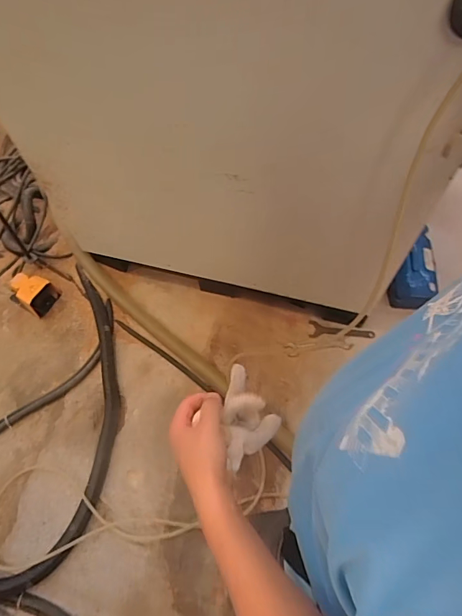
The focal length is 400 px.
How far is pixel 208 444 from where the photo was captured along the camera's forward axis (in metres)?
0.47

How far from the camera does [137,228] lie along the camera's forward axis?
1.37 metres

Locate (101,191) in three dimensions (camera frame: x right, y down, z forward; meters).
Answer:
(-0.418, -0.377, 1.230)

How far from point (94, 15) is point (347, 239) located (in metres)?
0.88

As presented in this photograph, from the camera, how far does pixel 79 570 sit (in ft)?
4.25

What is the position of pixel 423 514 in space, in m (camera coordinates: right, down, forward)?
(0.091, 0.098, 0.215)

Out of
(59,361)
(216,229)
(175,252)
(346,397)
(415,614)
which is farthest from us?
(59,361)

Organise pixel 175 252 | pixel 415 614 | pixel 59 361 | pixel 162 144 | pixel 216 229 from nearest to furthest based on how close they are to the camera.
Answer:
1. pixel 415 614
2. pixel 162 144
3. pixel 216 229
4. pixel 175 252
5. pixel 59 361

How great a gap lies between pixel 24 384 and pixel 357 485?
1580 millimetres

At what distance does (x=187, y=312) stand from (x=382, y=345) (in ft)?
4.24

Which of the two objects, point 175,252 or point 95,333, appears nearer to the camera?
point 175,252

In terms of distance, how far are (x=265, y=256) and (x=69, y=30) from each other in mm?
832

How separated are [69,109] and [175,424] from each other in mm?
962

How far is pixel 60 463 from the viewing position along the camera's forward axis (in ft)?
4.70

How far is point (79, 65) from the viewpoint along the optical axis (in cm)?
92.9

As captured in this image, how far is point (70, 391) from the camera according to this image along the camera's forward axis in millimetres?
1549

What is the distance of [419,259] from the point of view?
1.57 m

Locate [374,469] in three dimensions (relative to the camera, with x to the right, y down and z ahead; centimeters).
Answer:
(8.2, 9.4, 25.7)

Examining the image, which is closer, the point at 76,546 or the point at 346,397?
the point at 346,397

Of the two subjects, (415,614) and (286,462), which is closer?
(415,614)

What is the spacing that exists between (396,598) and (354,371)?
0.788ft

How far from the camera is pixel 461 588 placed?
189 mm

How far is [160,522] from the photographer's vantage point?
1.34 m
